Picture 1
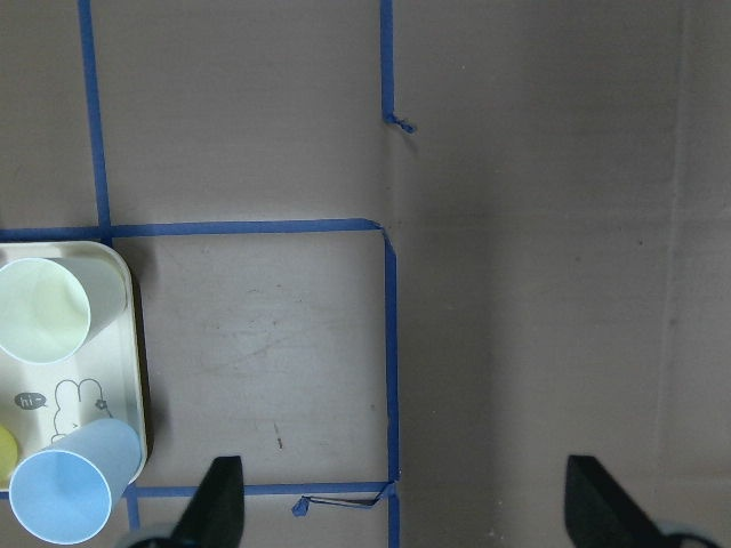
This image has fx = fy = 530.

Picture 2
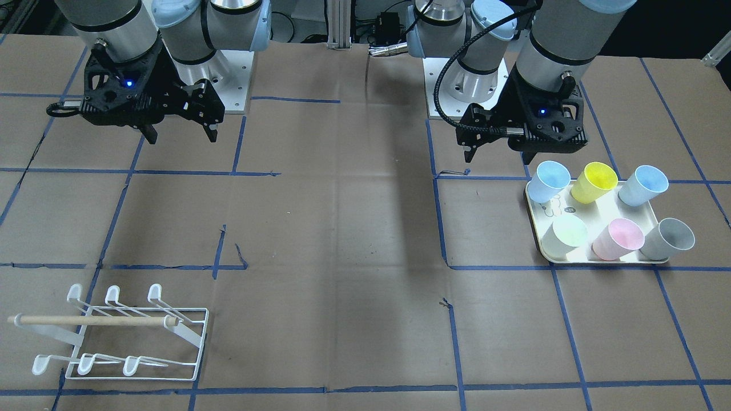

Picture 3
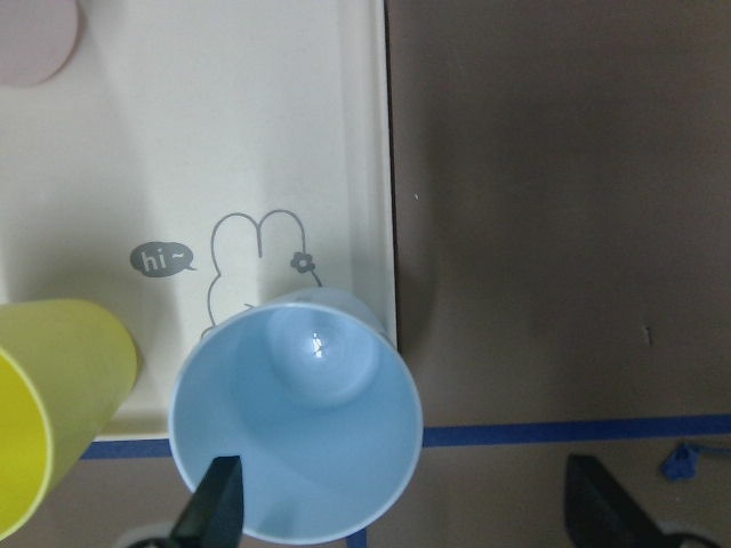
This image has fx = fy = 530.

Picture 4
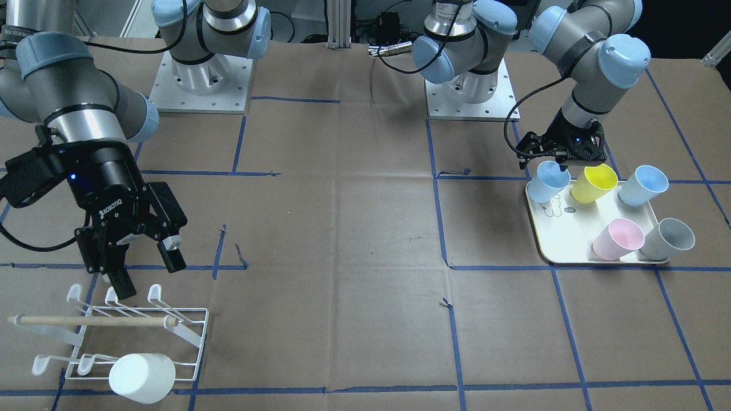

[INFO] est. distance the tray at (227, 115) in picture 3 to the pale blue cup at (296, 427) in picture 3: 135 mm
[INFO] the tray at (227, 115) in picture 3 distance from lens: 227 mm
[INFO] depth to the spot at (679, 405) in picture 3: 247 mm
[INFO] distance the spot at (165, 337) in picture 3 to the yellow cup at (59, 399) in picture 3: 76 mm
